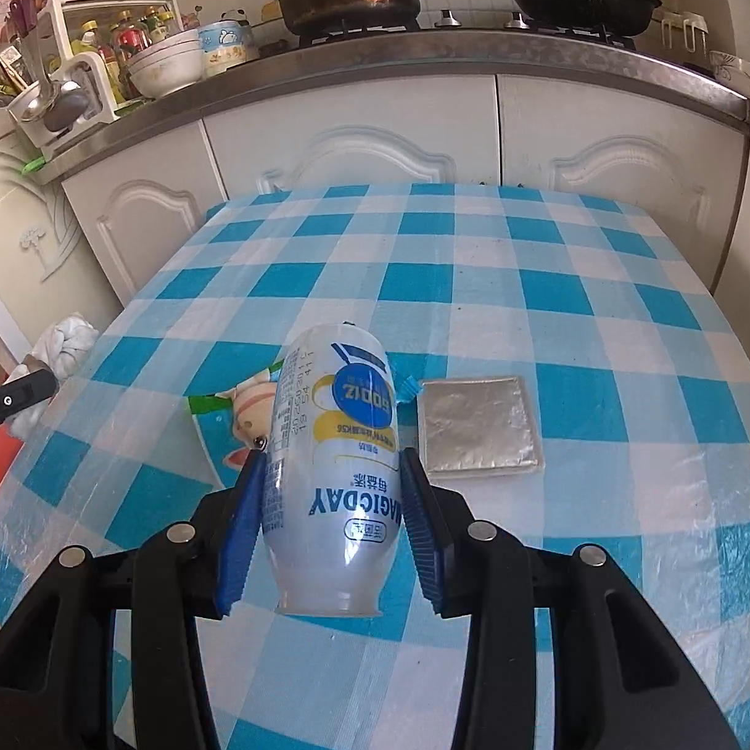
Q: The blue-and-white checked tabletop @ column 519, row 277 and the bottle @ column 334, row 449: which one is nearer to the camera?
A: the bottle
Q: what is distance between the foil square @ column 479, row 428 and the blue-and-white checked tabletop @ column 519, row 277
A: 6.3 inches
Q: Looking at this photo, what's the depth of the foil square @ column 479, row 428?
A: 7.0 inches
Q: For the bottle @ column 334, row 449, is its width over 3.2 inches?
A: no
